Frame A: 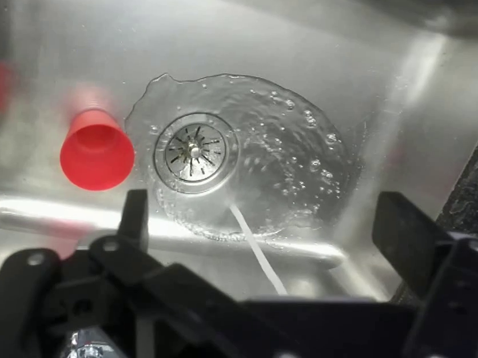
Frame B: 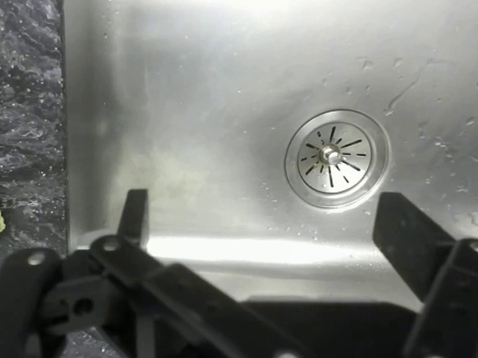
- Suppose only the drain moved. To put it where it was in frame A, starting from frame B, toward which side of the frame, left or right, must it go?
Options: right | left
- left
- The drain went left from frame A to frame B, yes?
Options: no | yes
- no
